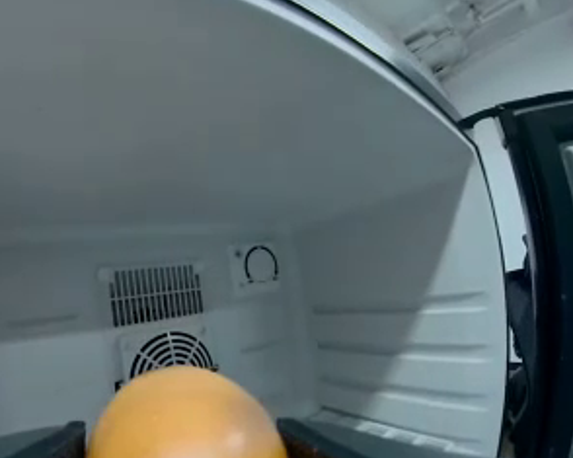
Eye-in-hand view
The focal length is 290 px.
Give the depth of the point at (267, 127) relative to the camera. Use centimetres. It's 13.5 centimetres away.
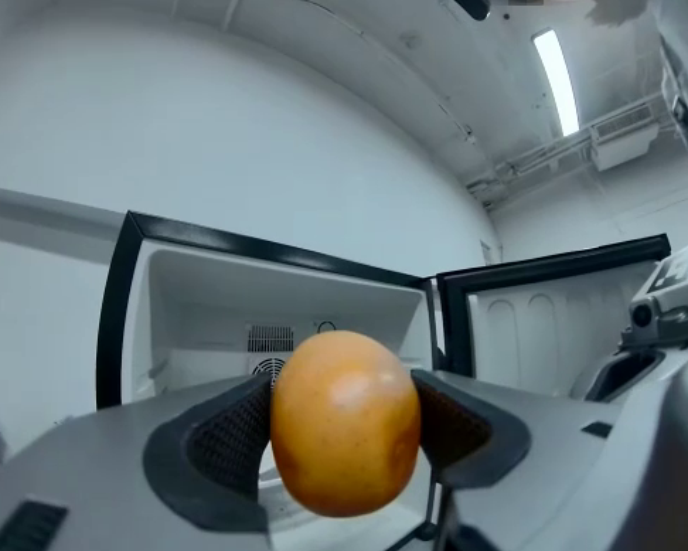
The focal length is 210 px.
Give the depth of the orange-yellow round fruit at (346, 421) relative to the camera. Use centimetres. It's 7.7 centimetres away.
